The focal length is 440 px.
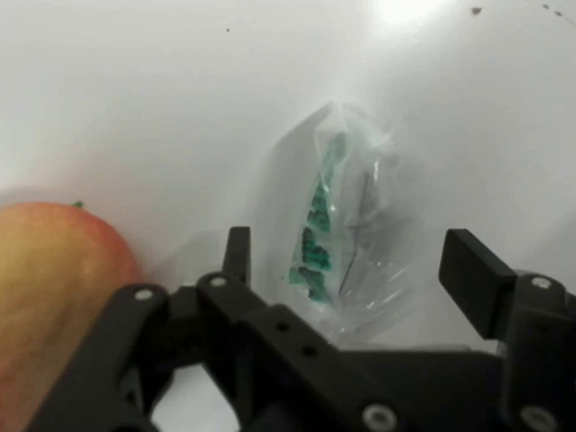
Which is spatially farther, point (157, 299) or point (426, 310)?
point (426, 310)

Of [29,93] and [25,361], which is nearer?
[25,361]

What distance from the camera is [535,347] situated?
0.089m

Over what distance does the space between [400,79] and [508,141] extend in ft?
0.159

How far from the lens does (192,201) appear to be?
0.169 meters

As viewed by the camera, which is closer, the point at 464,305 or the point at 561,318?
the point at 561,318

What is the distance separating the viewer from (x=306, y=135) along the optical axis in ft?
0.535

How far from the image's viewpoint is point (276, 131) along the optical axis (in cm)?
16.2

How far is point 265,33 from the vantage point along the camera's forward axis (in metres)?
0.149

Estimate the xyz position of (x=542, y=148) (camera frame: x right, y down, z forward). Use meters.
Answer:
(0.095, -0.025, 0.171)

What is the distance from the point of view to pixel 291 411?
80 mm

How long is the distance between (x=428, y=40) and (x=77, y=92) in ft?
0.403

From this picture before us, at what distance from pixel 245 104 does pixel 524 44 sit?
3.88 inches

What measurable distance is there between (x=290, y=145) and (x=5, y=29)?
0.104 meters

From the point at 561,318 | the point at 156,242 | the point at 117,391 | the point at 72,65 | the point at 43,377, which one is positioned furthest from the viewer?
the point at 156,242

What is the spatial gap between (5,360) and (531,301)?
0.139 meters

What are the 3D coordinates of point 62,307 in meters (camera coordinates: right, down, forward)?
(-0.067, 0.027, 0.127)

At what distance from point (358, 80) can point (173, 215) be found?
0.085 metres

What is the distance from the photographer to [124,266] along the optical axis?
151mm

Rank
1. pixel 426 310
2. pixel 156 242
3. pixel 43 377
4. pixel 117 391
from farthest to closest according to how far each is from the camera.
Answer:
pixel 426 310 → pixel 156 242 → pixel 43 377 → pixel 117 391

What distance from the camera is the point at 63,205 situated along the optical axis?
0.518 ft

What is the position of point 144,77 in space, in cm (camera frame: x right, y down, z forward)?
(-5.0, -4.8, 15.1)

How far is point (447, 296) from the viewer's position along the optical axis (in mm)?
192
